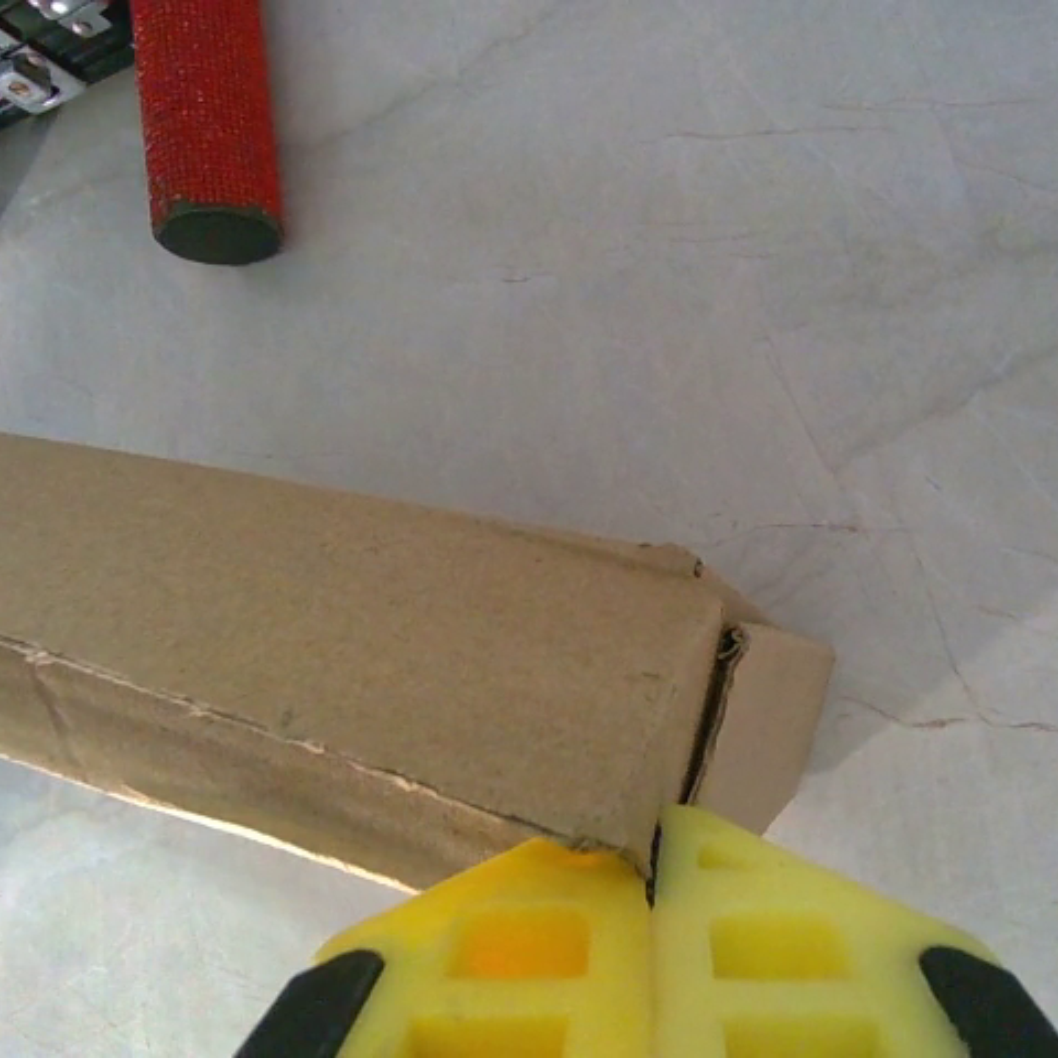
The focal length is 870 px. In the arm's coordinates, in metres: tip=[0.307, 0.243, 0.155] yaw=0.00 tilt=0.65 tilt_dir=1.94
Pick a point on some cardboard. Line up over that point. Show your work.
Cardboard: pixel (393, 688)
Where the gripper would land: (792, 733)
Error right in the picture ≈ -0.026 m
Error up in the picture ≈ 0.019 m
Picture right, in the arm's axes = (cos(yaw), sin(yaw)) = (cos(0.00), sin(0.00)) = (1.000, 0.000)
Picture up, in the arm's axes = (-sin(yaw), cos(yaw)) = (0.000, 1.000)
Move = error right × picture right + error up × picture up = -0.026 × (1.000, 0.000) + 0.019 × (0.000, 1.000) = (-0.026, 0.019) m
Target = tip + move = (0.307, 0.243) + (-0.026, 0.019) = (0.281, 0.262) m
Length of the move = √((-0.026)² + 0.019²) = 0.032 m
Lined up before moving (within 0.02 m)? 0.032 ≥ 0.02, so no
